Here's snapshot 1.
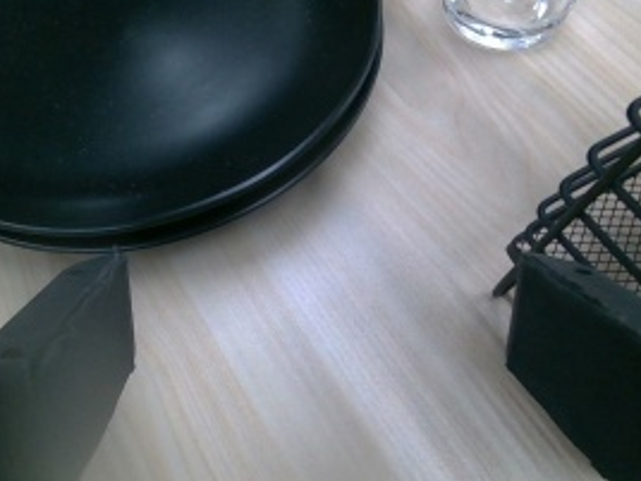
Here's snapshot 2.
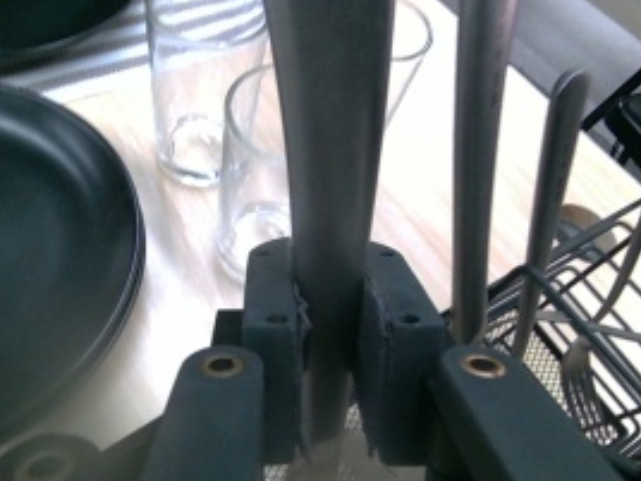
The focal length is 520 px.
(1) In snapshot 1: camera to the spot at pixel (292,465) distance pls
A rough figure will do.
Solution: 166 millimeters.
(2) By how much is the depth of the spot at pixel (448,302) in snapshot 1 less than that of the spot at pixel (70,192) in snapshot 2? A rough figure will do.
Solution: 82 millimeters.
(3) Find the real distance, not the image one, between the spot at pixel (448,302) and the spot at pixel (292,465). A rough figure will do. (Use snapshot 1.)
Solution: 79 millimeters.
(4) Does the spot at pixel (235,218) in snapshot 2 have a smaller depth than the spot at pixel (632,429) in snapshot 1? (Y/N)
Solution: N.
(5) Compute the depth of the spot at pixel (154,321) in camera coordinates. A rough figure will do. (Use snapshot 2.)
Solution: 269 millimeters.
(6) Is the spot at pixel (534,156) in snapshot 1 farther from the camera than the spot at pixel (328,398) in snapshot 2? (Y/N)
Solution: Y.
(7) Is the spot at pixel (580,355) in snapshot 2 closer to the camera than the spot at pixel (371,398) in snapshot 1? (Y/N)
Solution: N.
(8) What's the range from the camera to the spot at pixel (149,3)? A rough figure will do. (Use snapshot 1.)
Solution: 234 millimeters.
